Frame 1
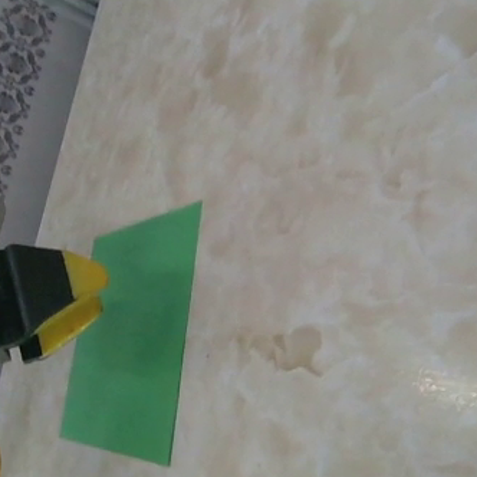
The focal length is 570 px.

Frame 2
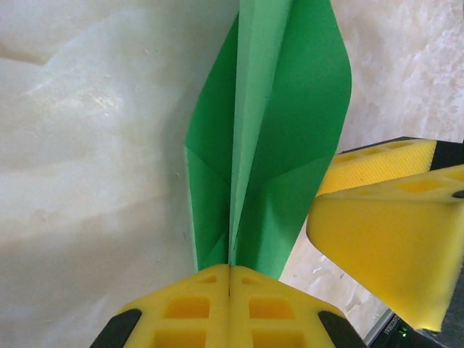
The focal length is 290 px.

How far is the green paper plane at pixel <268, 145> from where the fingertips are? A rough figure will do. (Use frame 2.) 2 inches in a straight line.
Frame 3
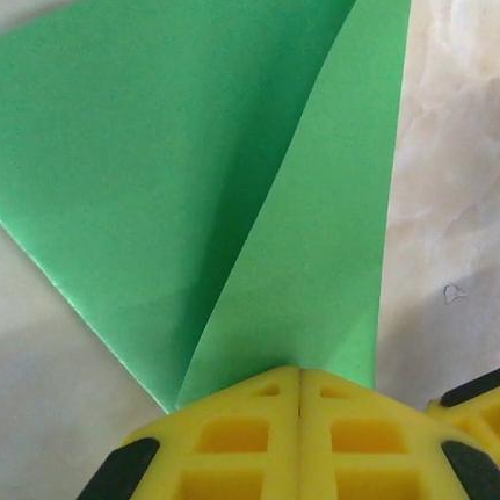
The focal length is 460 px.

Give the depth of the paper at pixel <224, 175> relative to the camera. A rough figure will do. The paper at pixel <224, 175> sits about 3 inches away.
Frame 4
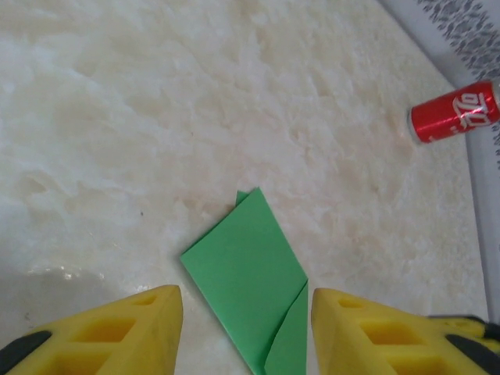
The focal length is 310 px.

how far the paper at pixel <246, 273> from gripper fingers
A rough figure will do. Distance is 6 inches.
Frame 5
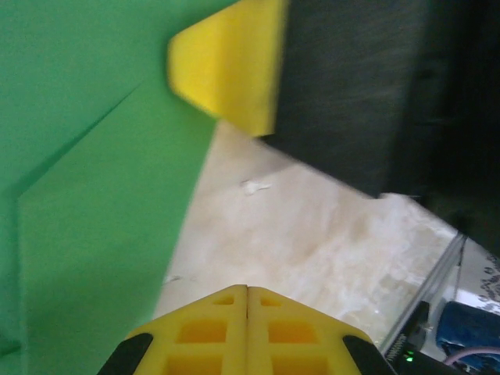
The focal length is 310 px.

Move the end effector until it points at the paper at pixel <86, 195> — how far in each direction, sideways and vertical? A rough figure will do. Move 2 inches to the left and 1 inch up.
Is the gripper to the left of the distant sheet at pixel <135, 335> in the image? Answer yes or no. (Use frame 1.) no
